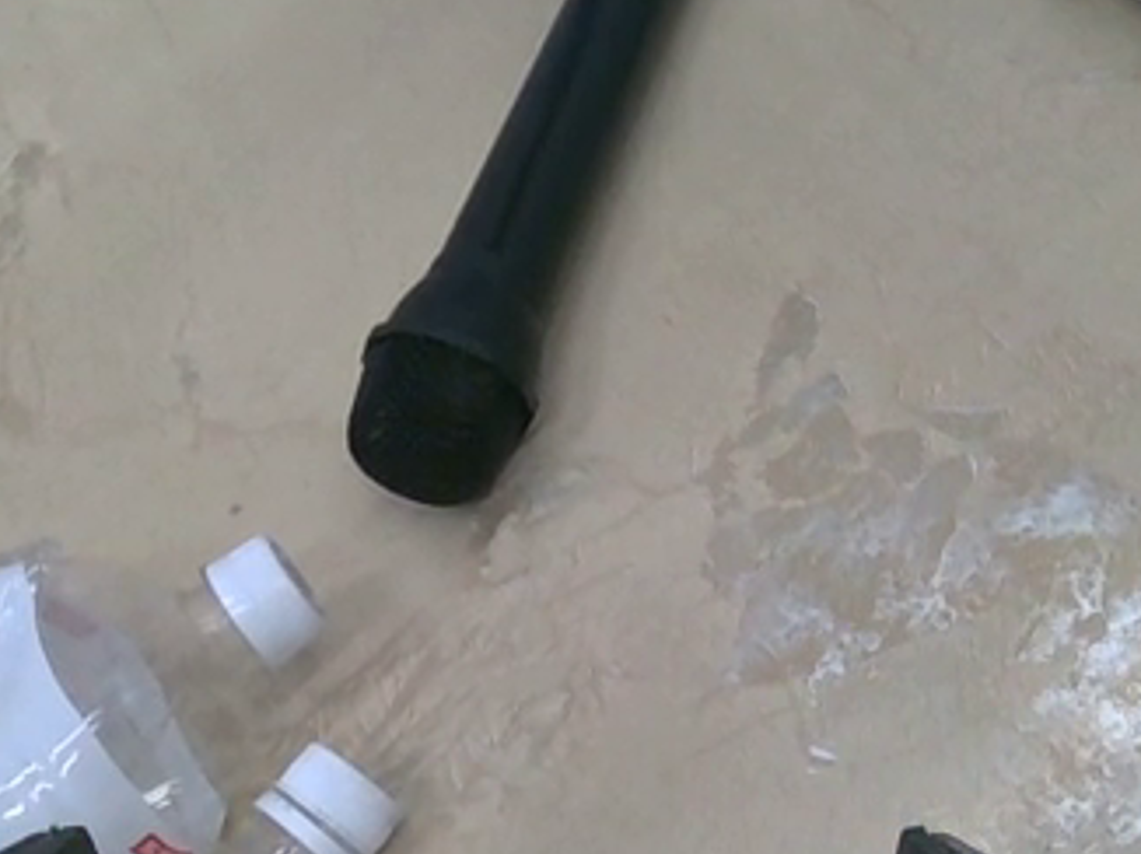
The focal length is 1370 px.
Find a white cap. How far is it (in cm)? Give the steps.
Pixel: (257, 586)
Endpoints: (234, 551), (300, 650)
Apparent span = sqrt((300 - 234)^2 + (650 - 551)^2) = 119 px
True span ≈ 2.9 cm
Depth = focal length * true span / apparent span = 1370 * 2.9 / 119 = 33.4 cm
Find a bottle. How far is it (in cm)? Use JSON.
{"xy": [19, 712], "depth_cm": 30.8}
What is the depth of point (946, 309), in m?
0.37
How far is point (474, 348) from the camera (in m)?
0.35
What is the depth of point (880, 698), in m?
0.34
